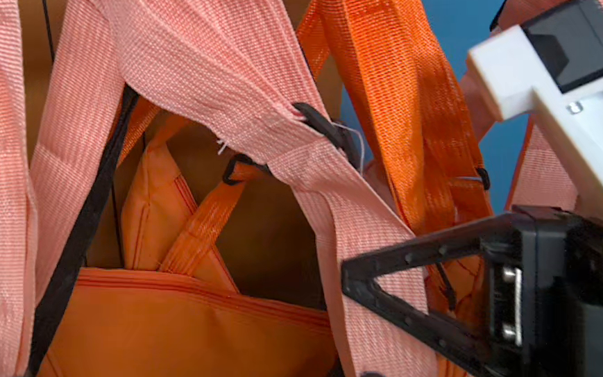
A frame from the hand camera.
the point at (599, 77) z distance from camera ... 0.202 m.
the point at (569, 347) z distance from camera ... 0.191 m.
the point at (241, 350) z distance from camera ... 0.337 m.
